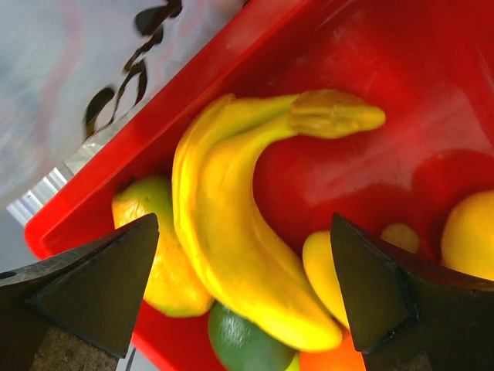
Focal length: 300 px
What's the distance from the claw tips to the banana located at x=244, y=264?
Answer:
3.6 cm
